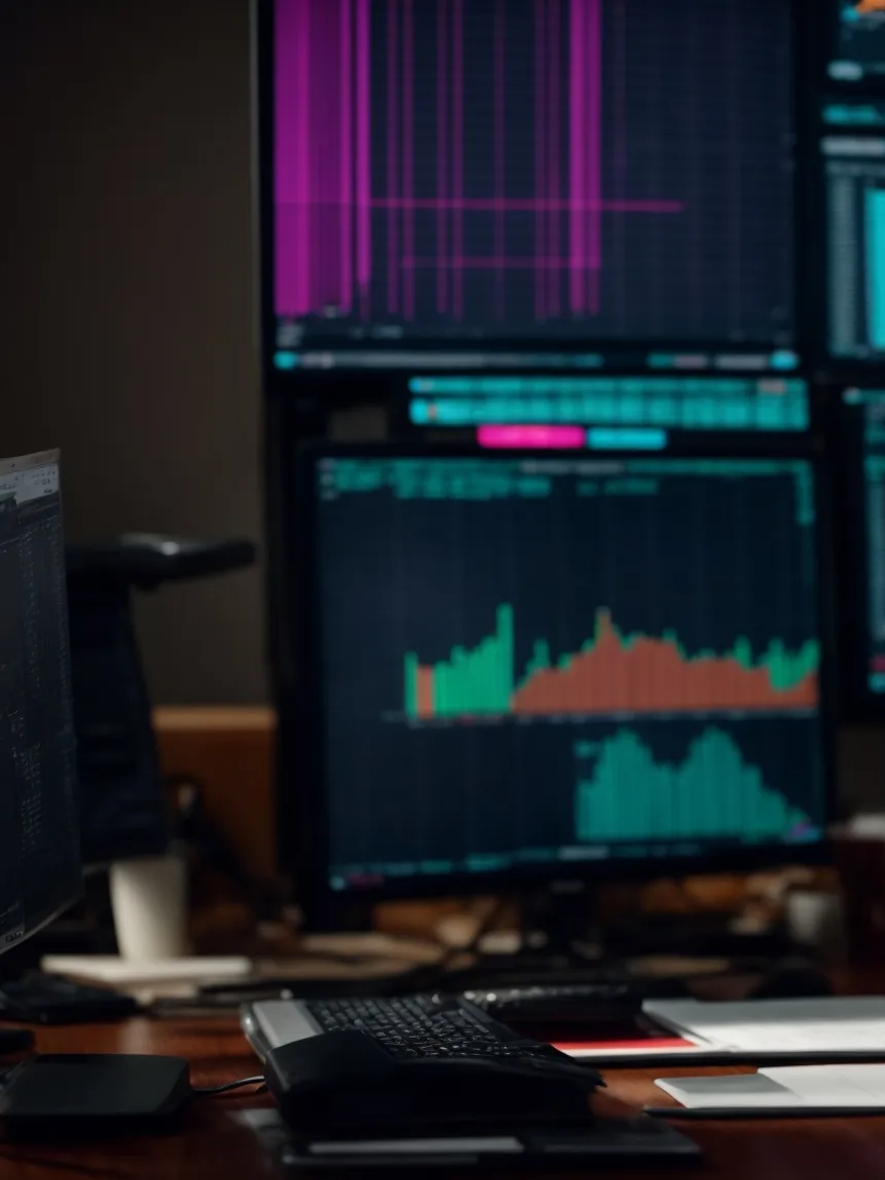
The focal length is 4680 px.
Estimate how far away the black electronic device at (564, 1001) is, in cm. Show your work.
Edges: (468, 1000), (643, 994)
True size ≈ 11.4 cm
Apparent size = √((643 - 468)² + (1000 - 994)²) = 175 px
Depth = focal length × true size / apparent size = 4680 × 11.4 / 175 = 304.9 cm
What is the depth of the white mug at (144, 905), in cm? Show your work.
Edges: (150, 856), (150, 961)
True size ≈ 7.4 cm
Apparent size = 961 - 856 = 105 px
Depth = focal length × true size / apparent size = 4680 × 7.4 / 105 = 329.8 cm
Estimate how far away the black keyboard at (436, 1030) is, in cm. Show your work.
Edges: (303, 1002), (570, 1058)
True size ≈ 16.7 cm
Apparent size = √((570 - 303)² + (1058 - 1002)²) = 273 px
Depth = focal length × true size / apparent size = 4680 × 16.7 / 273 = 286.3 cm
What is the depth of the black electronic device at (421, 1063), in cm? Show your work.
Edges: (265, 1077), (596, 1070)
True size ≈ 18.9 cm
Apparent size = √((596 - 265)² + (1077 - 1070)²) = 331 px
Depth = focal length × true size / apparent size = 4680 × 18.9 / 331 = 267.2 cm
